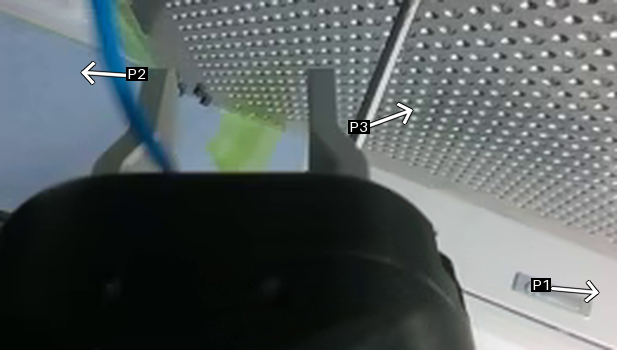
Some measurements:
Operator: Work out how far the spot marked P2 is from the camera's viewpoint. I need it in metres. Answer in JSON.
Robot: {"answer_m": 0.910}
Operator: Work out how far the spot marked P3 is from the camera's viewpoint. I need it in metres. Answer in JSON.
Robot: {"answer_m": 0.517}
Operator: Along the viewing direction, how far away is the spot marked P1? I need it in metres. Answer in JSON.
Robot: {"answer_m": 1.120}
